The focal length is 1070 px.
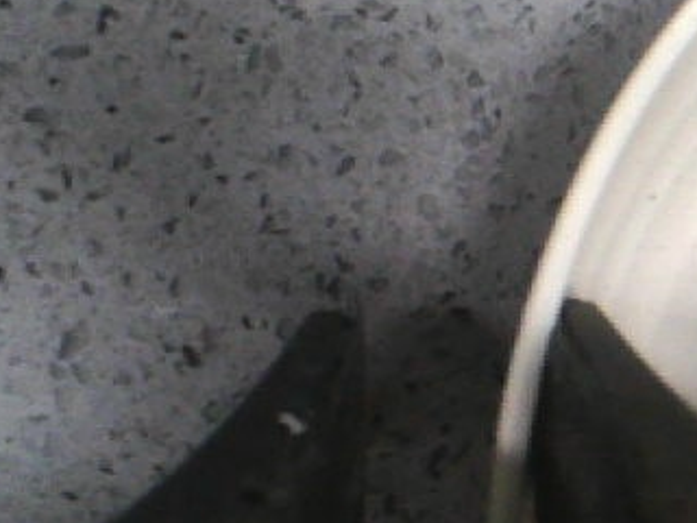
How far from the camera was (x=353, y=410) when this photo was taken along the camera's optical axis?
4.37 inches

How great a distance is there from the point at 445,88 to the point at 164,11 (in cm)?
3.6

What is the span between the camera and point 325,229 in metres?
0.132

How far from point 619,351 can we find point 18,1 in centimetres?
7.7

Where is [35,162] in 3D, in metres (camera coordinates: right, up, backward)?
(-0.035, 0.011, -0.124)

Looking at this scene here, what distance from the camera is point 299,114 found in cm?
13.1

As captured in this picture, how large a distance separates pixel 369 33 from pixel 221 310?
0.039 meters

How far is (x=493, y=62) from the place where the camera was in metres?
0.137

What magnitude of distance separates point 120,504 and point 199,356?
18 mm

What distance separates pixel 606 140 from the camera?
0.114m

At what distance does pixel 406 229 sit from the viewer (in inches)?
5.28

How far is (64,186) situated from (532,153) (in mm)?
58

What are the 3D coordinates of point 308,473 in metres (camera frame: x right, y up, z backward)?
(-0.003, -0.016, -0.087)

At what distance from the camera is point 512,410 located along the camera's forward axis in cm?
11.3

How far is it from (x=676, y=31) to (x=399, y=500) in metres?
0.065

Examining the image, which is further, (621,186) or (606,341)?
(621,186)

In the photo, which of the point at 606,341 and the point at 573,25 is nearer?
the point at 606,341

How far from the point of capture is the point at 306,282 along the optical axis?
0.131m

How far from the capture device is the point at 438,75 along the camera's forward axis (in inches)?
5.32

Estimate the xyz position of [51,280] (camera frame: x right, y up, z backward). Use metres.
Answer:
(-0.033, -0.002, -0.125)

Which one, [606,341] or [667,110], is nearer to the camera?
[606,341]
